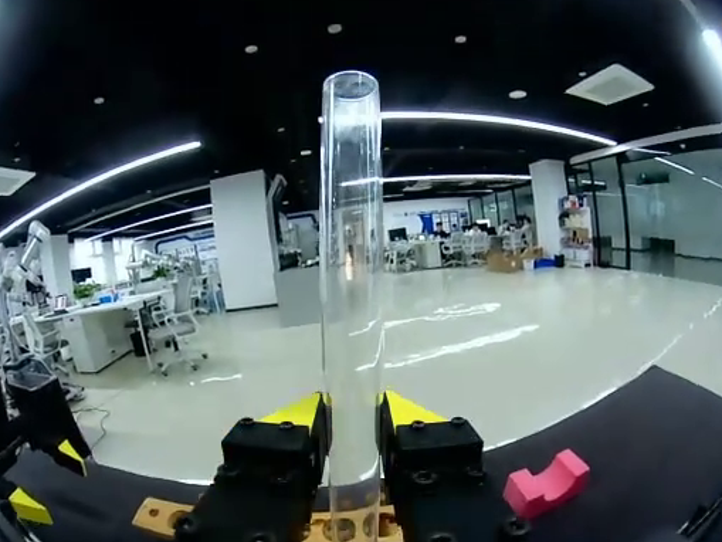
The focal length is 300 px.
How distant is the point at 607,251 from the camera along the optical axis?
4.093 metres

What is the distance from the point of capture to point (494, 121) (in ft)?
11.477

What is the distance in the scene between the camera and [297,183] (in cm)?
532.7

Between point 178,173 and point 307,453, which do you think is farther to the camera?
point 178,173

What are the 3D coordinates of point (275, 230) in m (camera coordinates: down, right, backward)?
(-0.724, -1.501, -5.134)

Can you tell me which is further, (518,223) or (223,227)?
(518,223)

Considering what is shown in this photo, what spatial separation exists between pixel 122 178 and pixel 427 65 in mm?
4702

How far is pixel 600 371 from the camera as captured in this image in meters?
1.595

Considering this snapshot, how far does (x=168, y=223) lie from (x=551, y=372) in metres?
6.387

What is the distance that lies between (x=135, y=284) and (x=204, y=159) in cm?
213.7

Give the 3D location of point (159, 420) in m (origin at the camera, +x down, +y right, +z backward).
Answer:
(1.046, -1.443, -1.582)

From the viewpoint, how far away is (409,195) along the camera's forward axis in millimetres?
5263

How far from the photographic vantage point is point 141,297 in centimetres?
285.0

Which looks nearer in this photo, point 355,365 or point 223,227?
point 355,365

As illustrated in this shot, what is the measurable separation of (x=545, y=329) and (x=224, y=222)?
190.44 inches

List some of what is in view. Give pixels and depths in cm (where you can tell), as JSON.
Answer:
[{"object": "clear glass test tube", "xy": [352, 310]}, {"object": "pink block", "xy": [545, 483], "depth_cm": 18.8}]

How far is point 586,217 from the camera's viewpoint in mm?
4427

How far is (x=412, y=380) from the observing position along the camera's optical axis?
2092 millimetres
